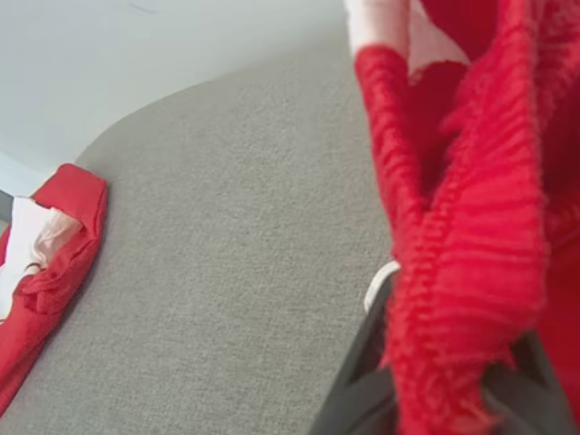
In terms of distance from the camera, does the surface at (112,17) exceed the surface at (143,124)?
Yes
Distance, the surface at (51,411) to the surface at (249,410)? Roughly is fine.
About 7 inches
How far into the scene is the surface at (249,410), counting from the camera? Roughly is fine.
About 11 inches
